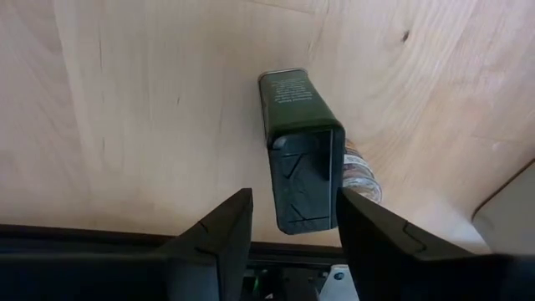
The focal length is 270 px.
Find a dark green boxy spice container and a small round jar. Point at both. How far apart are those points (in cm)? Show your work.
Dark green boxy spice container: at (303, 159), depth ≈ 10.7 cm
Small round jar: at (365, 177), depth ≈ 15.9 cm
Difference across the image ≈ 4.5 cm
Depth difference = 15.9 - 10.7 = 5.2 cm
Straight-line distance = √(difference across the image² + depth difference²) = √(4.5² + 5.2²) = 6.9 cm
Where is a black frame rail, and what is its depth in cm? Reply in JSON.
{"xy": [126, 243], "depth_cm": 23.0}
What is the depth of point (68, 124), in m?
0.179
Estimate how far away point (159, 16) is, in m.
0.149
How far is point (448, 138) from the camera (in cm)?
20.8
